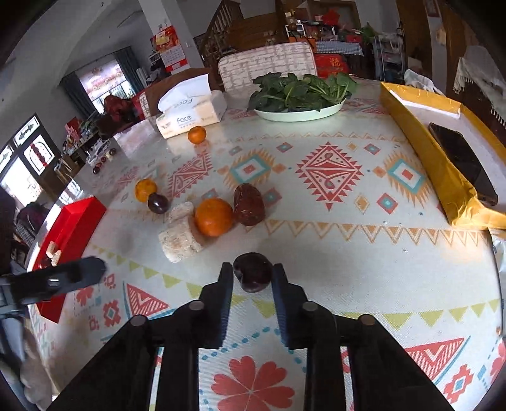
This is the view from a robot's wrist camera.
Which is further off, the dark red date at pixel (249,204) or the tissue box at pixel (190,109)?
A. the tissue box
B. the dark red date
A
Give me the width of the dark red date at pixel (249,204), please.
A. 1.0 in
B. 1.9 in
A
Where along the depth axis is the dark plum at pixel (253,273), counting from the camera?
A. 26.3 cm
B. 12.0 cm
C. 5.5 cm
B
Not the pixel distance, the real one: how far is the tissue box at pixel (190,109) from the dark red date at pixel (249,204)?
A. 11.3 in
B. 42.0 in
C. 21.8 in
A
